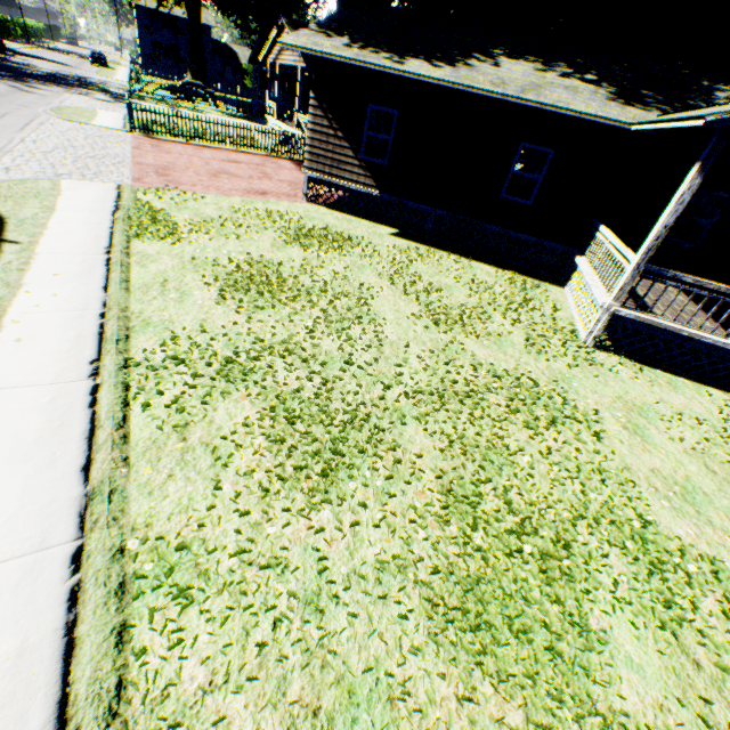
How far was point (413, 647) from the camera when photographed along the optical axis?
10.1 ft

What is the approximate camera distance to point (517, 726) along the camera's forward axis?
110 inches

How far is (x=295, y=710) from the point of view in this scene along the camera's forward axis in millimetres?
2635

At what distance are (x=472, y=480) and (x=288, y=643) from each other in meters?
2.72

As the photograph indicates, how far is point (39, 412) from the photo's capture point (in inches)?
161

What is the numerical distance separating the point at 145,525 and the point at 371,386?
11.3ft

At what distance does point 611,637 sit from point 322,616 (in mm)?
2780

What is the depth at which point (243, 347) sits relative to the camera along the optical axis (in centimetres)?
596

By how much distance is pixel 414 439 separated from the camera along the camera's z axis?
5062 mm

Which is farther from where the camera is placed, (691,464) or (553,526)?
(691,464)

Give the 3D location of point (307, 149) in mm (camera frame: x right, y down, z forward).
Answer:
(-2090, -7800, 13242)

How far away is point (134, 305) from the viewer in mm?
6301

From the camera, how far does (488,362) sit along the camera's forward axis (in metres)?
7.20

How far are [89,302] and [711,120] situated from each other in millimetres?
10397

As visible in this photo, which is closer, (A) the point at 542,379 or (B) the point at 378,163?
(A) the point at 542,379

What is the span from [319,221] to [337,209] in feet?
6.24

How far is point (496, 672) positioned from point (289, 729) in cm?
171

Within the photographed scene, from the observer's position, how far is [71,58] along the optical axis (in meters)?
52.8

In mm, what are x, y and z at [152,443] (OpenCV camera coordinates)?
(-2431, 893, 4172)

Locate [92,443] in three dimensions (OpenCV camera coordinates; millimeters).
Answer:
(-2917, 838, 3914)

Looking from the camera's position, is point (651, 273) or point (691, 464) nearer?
point (691, 464)

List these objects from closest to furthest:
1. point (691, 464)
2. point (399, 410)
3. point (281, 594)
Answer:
point (281, 594)
point (399, 410)
point (691, 464)

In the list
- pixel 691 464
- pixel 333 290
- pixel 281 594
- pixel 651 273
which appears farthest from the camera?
pixel 651 273
